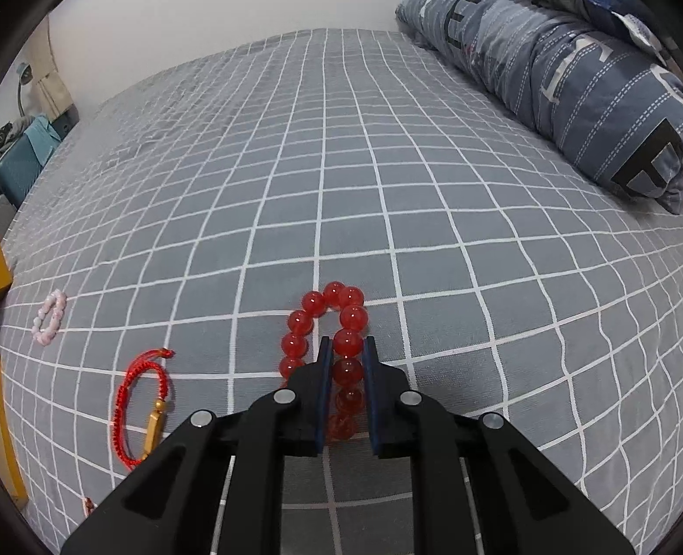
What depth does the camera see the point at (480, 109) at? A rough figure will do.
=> 358 mm.
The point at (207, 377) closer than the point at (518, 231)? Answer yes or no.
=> Yes.
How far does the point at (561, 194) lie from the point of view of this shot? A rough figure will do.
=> 209 mm.
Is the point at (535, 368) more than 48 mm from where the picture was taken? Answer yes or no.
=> Yes.
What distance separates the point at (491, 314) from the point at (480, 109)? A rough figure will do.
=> 415 mm.
